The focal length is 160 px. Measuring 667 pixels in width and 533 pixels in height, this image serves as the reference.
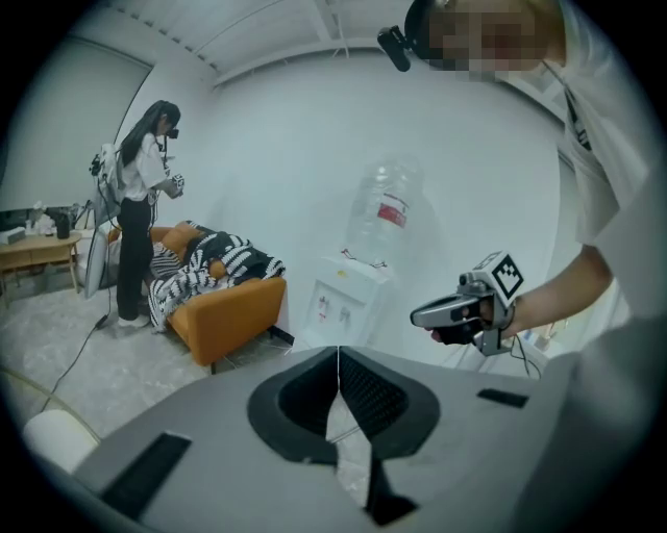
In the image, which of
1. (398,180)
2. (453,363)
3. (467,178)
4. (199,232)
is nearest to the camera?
(398,180)

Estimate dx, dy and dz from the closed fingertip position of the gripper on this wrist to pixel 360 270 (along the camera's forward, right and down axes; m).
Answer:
(0.508, 0.086, -0.036)

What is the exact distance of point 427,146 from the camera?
775mm

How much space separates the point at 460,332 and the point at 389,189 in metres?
0.562

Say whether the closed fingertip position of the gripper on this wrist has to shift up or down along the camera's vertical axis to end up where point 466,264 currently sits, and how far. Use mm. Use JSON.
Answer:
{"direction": "up", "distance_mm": 58}

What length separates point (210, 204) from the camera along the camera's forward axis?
1364 mm

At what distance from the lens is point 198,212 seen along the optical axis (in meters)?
1.442

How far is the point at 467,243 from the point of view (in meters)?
0.782

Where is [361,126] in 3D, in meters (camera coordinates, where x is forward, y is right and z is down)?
(0.874, 0.172, -0.967)

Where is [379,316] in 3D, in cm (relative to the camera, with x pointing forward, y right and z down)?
(98.3, 28.5, 33.7)

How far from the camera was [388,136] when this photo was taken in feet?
2.745

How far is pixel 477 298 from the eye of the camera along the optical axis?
18.4 centimetres

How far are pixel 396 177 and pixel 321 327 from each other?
0.751 metres

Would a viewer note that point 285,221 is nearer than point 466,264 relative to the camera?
No

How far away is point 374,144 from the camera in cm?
86.8

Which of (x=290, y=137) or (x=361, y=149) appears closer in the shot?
(x=361, y=149)

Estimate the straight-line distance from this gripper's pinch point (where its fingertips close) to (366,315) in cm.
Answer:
51.1

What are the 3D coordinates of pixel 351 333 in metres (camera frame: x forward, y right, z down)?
(0.638, 0.066, 0.291)

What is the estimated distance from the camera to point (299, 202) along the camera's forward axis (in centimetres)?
105.8

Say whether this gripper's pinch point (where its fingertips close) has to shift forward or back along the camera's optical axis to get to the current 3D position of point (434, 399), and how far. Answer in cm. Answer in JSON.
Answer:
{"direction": "back", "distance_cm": 6.6}

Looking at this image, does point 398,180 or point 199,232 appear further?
point 199,232

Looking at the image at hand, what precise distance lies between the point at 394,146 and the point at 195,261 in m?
1.515

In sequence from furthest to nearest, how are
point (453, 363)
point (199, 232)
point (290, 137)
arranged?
point (199, 232) → point (290, 137) → point (453, 363)

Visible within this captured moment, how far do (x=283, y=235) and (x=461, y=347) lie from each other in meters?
1.490

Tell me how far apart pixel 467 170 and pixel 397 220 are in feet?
2.314

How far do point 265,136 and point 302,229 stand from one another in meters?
0.978

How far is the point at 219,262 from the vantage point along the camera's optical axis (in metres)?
0.915
